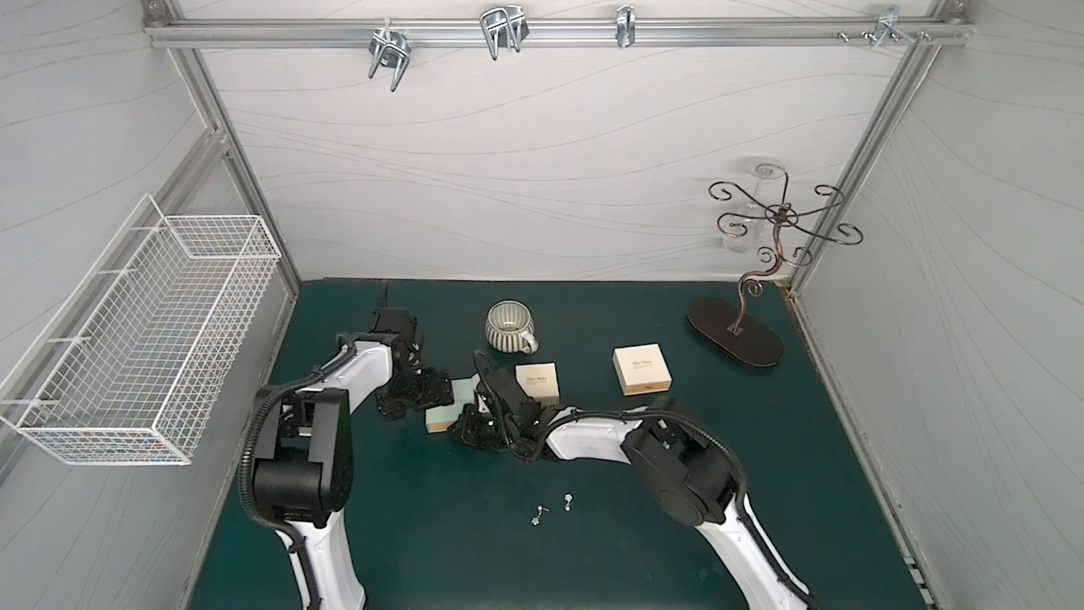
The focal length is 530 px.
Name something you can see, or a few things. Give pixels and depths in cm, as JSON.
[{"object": "large cream jewelry box", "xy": [641, 370], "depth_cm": 104.8}, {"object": "black metal jewelry stand", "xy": [721, 323], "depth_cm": 113.6}, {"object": "grey ribbed ceramic cup", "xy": [514, 331], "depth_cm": 105.5}]
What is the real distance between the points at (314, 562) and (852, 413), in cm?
104.1
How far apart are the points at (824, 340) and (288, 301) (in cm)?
124.3
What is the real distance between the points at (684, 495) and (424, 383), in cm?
48.5
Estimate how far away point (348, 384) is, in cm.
59.6
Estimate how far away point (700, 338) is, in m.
1.147
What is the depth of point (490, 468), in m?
0.934
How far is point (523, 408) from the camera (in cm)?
81.8
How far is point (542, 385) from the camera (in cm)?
99.9
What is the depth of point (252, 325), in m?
0.739
